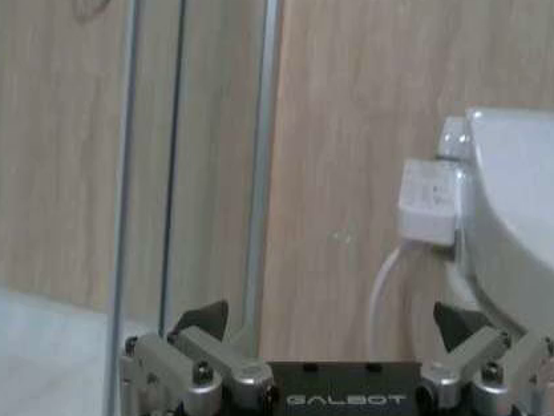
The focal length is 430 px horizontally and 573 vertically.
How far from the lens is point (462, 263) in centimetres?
49.3

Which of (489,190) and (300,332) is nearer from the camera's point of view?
(489,190)

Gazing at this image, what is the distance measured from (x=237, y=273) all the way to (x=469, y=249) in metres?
0.615

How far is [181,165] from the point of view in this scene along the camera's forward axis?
63.0 centimetres

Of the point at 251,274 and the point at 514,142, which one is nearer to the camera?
the point at 514,142

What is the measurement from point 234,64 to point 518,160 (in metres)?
0.657

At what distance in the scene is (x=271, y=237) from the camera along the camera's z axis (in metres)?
1.015

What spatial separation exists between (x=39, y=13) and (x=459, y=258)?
3.585 ft

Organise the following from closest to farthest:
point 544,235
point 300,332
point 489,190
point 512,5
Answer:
point 544,235, point 489,190, point 512,5, point 300,332

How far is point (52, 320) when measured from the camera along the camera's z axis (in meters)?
1.103

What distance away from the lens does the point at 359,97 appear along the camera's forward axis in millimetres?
934

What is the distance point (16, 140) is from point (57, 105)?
13.7 centimetres

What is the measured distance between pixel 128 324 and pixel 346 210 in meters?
0.515

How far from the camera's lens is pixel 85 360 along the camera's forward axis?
39.48 inches

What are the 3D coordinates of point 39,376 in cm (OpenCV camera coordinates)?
(-48.5, 25.7, 93.3)

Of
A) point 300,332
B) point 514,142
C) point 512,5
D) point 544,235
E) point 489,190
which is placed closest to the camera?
point 544,235

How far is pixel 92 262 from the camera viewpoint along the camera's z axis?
1117 millimetres

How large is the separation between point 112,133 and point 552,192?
3.111 feet

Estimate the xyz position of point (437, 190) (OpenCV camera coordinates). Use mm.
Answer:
(212, -17, 549)

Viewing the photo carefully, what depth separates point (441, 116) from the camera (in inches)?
35.15

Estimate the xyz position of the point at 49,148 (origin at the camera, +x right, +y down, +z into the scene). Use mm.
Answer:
(-571, -116, 1122)

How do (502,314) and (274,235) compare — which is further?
(274,235)

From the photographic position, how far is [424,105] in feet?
2.958
